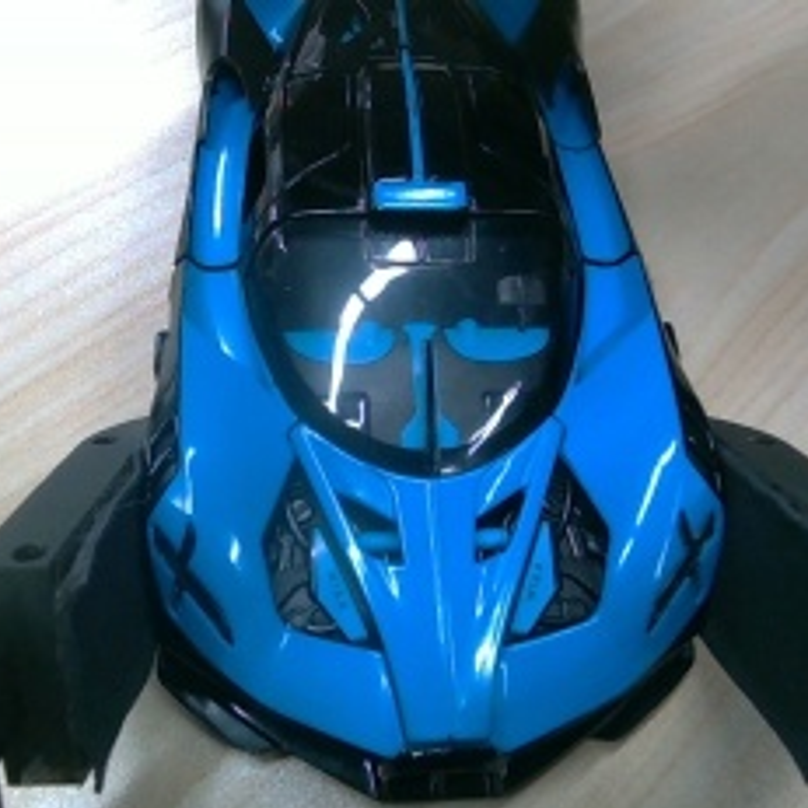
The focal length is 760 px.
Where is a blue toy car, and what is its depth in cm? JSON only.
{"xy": [435, 480], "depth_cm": 7.6}
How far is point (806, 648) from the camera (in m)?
0.07
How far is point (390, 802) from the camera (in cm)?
8.3
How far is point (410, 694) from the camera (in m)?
0.07
